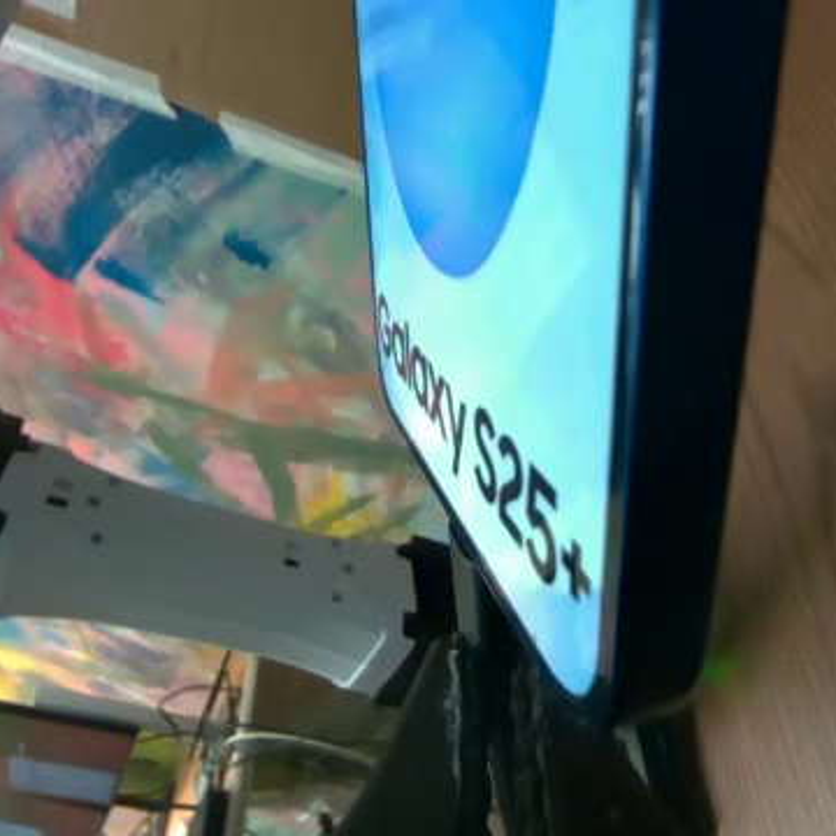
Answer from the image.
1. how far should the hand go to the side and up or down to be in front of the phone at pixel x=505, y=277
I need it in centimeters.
right 0.3 cm; up 5.6 cm
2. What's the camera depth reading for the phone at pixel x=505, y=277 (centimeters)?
6.0 cm
